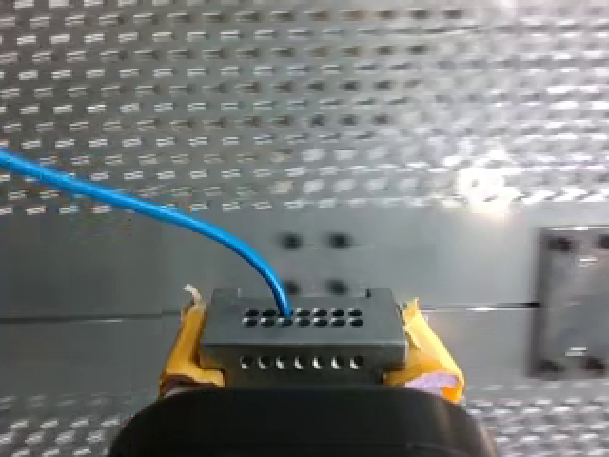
- The spot at pixel 278,225 is how far from the camera?
- 35.9 cm
- Please give distance of the spot at pixel 351,79 from the spot at pixel 526,128.
- 11.2 cm
- is the camera less than 20 cm away from the spot at pixel 396,50
- No
- Find the real distance, not the image one, between the spot at pixel 396,50 and the spot at pixel 294,231.
- 12.5 cm
- How far back from the lens is the spot at pixel 526,128?
- 35.7 cm
- Looking at this photo, what's the depth of the spot at pixel 294,231?
- 36.0 cm
- Give the depth of the spot at pixel 351,79 relative to the camera.
- 34.9 cm
- distance from camera to the spot at pixel 98,259?
- 35.7 cm
